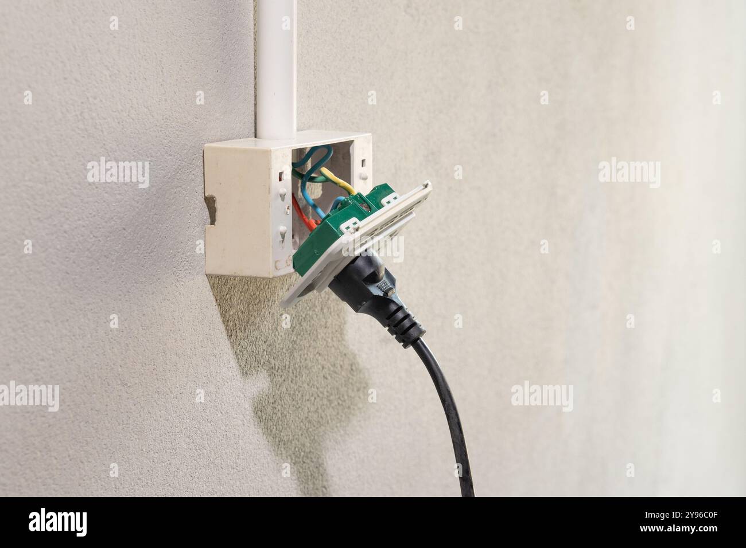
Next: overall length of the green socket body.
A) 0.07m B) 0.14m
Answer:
A
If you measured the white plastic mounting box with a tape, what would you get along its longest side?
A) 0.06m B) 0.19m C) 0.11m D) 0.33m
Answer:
C
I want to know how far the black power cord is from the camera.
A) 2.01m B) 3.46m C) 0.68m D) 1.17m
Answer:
C
